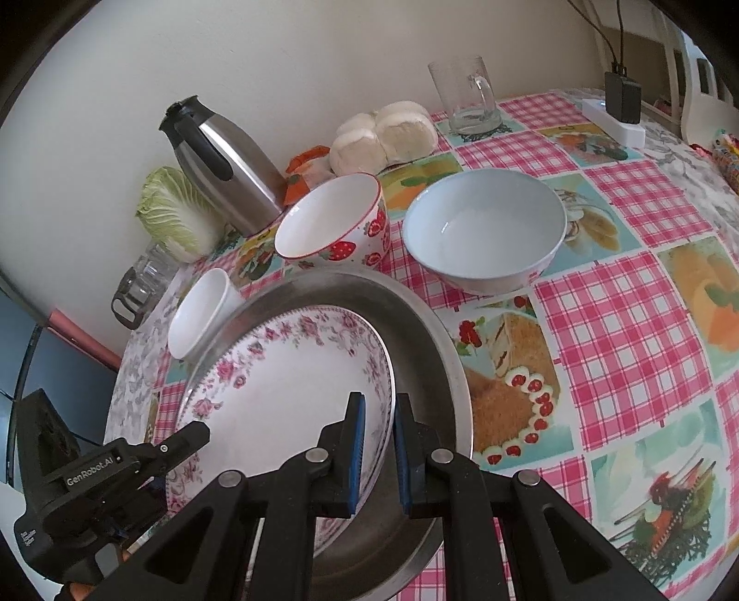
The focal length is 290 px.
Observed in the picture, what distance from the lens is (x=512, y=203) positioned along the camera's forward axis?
0.603ft

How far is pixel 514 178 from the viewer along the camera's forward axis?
0.581ft

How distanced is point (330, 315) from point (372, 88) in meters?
0.487

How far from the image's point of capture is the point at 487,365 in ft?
0.575

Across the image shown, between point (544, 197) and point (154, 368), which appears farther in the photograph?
point (154, 368)

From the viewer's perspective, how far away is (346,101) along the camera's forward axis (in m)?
0.413

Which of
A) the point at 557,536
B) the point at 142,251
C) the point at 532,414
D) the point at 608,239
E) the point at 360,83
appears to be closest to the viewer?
the point at 557,536

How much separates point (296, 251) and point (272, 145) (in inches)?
15.82

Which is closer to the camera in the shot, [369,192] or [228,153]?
[369,192]

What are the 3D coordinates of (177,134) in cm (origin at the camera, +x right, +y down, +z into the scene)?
(-29.9, -29.0, 27.7)

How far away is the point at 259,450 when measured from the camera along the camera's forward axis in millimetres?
170

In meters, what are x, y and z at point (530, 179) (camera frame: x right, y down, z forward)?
(0.115, -0.109, 0.167)

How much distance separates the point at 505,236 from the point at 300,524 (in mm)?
206

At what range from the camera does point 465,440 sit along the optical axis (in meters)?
0.104

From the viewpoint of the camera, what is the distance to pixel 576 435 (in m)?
0.127

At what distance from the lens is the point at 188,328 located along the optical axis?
30.1cm

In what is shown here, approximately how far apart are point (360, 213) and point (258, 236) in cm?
25.7

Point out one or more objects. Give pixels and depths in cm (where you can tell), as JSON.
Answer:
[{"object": "glass mug", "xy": [467, 95]}, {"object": "small white bowl", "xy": [201, 312], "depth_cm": 31.5}, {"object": "napa cabbage", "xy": [178, 213], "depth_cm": 39.6}, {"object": "pale blue-white bowl", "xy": [485, 229], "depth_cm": 19.5}, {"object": "steel thermos jug", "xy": [227, 162], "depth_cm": 30.1}, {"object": "strawberry-printed bowl", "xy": [335, 224], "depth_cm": 26.9}]
